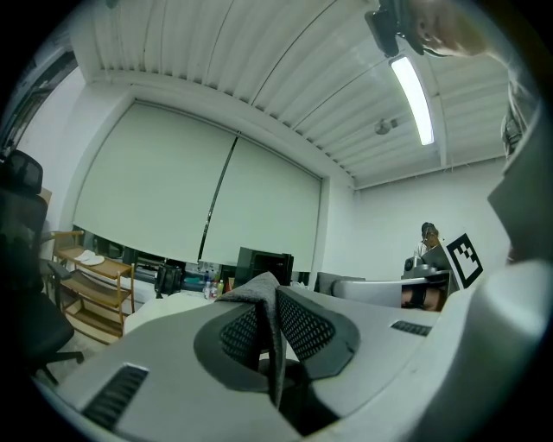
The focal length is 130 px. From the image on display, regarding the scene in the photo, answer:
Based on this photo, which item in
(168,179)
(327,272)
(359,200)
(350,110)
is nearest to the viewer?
(168,179)

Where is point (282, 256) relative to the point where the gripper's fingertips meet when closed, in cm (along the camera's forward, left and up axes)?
(105.8, -3.9, -27.3)

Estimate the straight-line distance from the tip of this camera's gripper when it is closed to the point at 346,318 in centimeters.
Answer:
6.3

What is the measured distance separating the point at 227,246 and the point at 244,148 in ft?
4.370

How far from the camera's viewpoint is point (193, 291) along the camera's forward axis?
1258mm

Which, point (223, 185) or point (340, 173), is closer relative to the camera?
point (223, 185)

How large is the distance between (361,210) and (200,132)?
3.310m

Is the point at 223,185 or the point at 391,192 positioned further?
the point at 391,192

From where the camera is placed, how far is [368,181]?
8.095 ft

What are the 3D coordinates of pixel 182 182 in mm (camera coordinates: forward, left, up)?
(1235, 1046, 431)

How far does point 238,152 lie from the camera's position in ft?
5.268

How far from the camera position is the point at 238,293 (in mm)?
91

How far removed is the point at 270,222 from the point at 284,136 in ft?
4.231

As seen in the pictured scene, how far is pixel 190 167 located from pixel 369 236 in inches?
129.28

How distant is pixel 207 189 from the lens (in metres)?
1.380

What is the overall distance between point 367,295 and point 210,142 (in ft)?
6.393

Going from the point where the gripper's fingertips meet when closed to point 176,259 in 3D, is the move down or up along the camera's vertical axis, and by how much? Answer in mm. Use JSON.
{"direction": "down", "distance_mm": 348}

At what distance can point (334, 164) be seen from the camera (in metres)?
2.330

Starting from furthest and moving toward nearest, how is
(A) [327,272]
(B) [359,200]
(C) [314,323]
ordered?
(B) [359,200], (A) [327,272], (C) [314,323]

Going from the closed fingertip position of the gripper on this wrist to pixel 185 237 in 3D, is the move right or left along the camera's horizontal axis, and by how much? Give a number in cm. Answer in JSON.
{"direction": "left", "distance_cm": 97.9}

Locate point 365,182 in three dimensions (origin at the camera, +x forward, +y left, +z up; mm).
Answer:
(2531, -1966, 867)

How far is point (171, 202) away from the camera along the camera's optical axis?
3.816 ft

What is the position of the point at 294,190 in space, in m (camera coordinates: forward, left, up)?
(2.059, -0.278, 0.500)

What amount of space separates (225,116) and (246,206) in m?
1.229

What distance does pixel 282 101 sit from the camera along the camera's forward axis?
53.26 inches

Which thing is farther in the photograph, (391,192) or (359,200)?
(359,200)

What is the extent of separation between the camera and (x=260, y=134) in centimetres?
162.9
